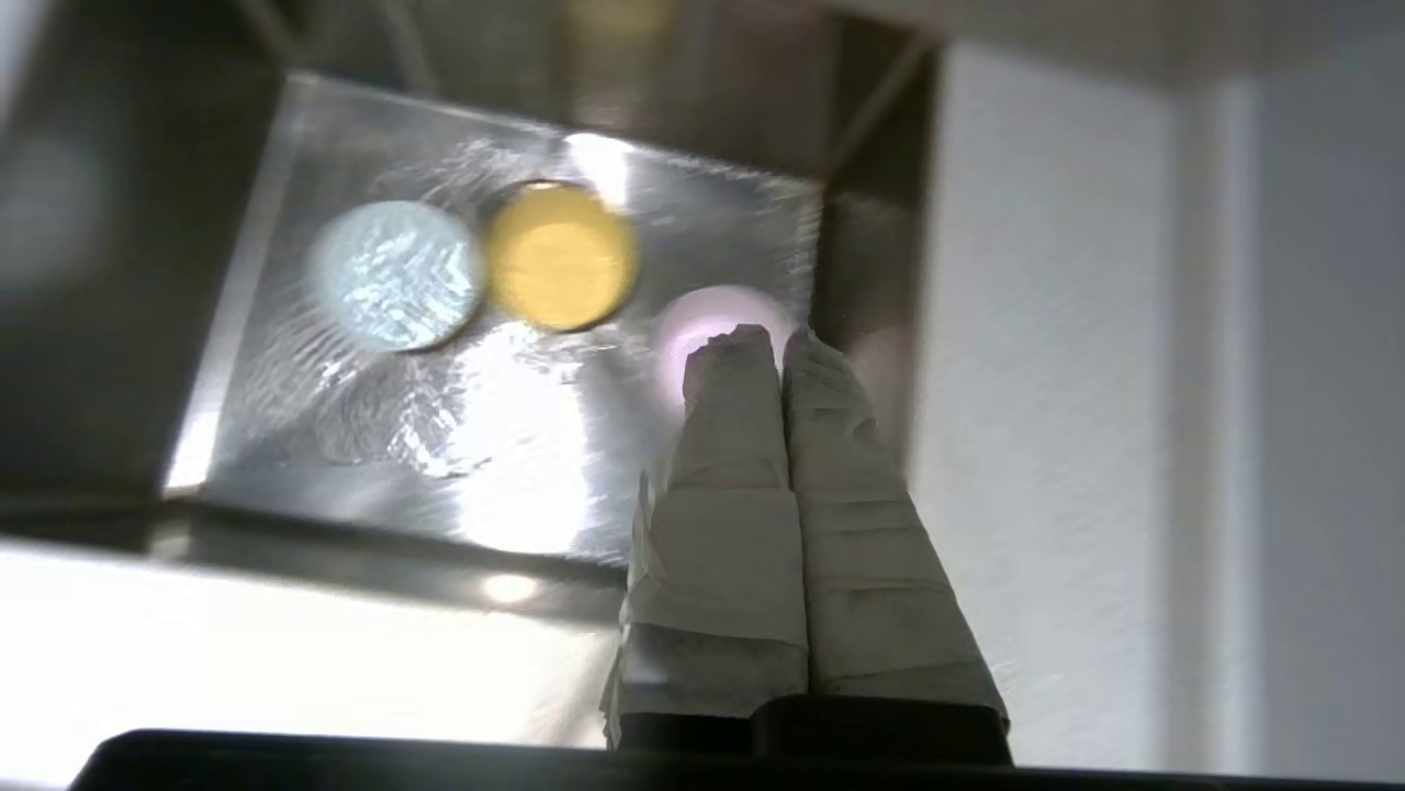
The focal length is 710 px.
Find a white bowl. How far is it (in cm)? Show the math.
Pixel: (397, 276)
Edges: (308, 288), (483, 263)
Size in pixels = sqrt((483 - 308)^2 + (288 - 263)^2) = 177 px
Physical size ≈ 13.7 cm
Distance from the camera = focal length * physical size / size in pixels = 710 * 13.7 / 177 = 55.0 cm
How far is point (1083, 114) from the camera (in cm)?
47.6
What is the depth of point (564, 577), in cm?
55.8
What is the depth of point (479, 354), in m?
0.60
